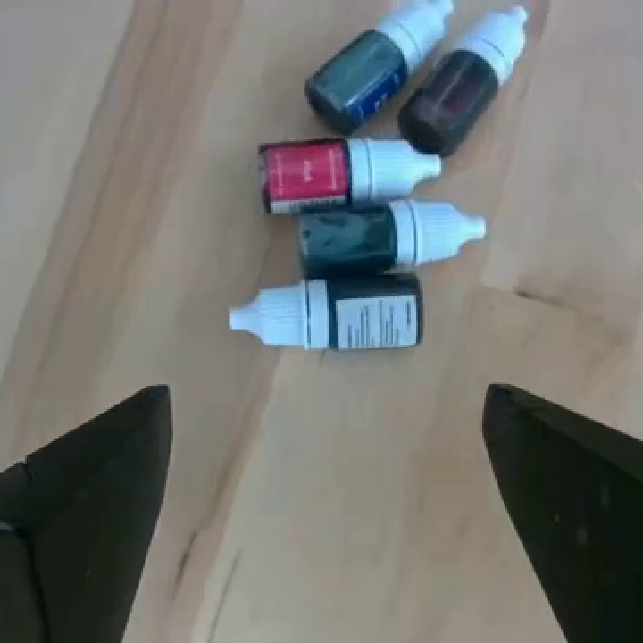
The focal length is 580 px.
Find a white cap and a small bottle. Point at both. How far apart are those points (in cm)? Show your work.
White cap: at (438, 229), depth: about 14.8 cm
Small bottle: at (454, 97), depth: about 15.3 cm
Offset across the image: about 3.6 cm
Depth offset = 15.3 - 14.8 = 0.5 cm
Total distance = sqrt(offset across the image^2 + depth offset^2) = sqrt(3.6^2 + 0.5^2) = 3.6 cm
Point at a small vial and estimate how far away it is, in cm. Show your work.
Pixel: (358, 313)
Edge pixels: (231, 320), (422, 309)
Apparent size = sqrt((422 - 231)^2 + (320 - 309)^2) = 191 px
True size: about 4.7 cm
Distance = focal length * true size / apparent size = 580 * 4.7 / 191 = 14.3 cm
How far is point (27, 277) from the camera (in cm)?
16.4
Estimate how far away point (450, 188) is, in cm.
16.5
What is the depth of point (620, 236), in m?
0.160
